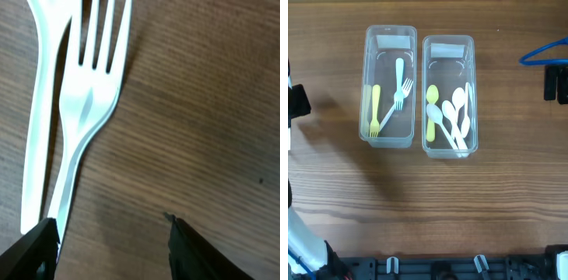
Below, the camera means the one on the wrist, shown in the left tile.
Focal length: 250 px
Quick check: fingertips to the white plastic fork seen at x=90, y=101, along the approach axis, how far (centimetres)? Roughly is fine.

4

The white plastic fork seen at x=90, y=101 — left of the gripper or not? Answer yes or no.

yes

